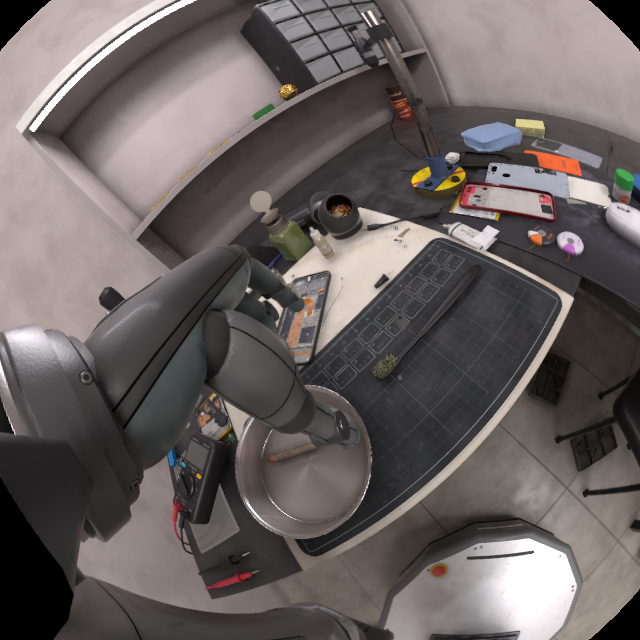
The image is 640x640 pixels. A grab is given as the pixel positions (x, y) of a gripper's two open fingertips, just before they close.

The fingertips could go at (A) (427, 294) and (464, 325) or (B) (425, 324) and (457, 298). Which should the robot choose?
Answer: A

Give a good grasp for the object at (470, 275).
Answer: [[426, 312], [443, 325]]

